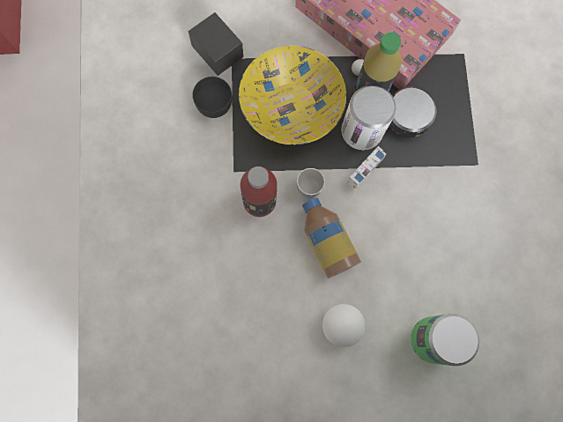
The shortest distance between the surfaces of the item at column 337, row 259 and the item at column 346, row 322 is 4.5cm.
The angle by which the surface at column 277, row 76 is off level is 44 degrees.
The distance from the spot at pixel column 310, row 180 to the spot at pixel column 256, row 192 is 15.5cm.
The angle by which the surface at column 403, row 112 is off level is 0 degrees.
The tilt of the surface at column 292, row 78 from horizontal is 42 degrees.
